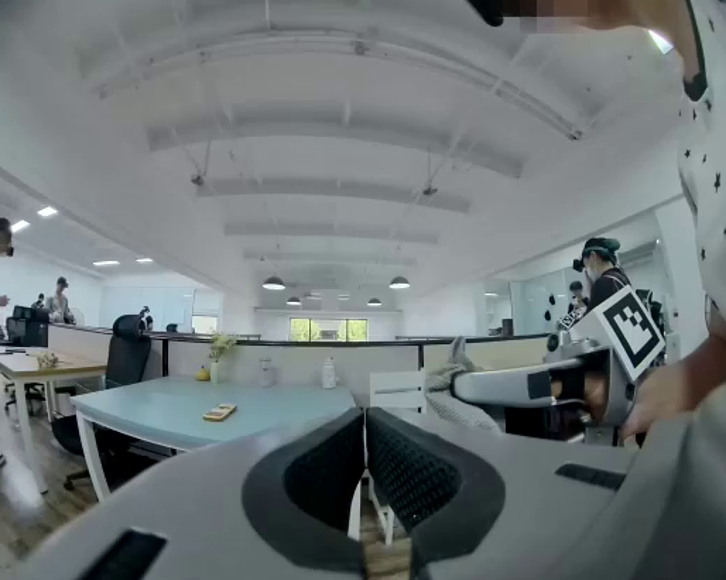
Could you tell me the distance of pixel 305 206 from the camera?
13.933 ft

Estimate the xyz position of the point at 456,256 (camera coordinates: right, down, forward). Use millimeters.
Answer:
(2251, -833, 4886)

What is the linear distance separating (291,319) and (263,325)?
89.4 cm

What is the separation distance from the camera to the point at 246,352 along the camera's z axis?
1.237m

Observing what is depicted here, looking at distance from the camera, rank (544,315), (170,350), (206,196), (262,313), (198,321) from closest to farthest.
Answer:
1. (170,350)
2. (206,196)
3. (544,315)
4. (198,321)
5. (262,313)

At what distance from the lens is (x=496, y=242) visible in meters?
3.667

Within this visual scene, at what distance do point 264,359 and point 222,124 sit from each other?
2.950 m

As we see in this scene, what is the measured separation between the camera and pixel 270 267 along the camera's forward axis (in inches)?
244.50

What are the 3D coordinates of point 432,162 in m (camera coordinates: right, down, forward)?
(1.077, -1.983, 2.991)

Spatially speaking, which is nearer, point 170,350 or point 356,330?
point 170,350

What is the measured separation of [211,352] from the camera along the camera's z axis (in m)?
1.086

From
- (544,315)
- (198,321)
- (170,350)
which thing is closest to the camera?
(170,350)

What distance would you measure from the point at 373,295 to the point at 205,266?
4.637 m

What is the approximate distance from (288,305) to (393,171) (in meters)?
4.956

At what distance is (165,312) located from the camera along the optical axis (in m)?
4.298

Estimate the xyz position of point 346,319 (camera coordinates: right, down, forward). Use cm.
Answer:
(-47.9, 87.4, 622.1)

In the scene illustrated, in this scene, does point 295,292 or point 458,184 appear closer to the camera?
point 458,184

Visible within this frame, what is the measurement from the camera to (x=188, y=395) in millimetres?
762

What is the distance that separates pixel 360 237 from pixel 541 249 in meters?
3.752

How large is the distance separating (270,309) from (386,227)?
415.9 centimetres

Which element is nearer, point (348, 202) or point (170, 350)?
point (170, 350)

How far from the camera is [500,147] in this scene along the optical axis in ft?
8.259

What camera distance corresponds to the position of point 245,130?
7.231 feet
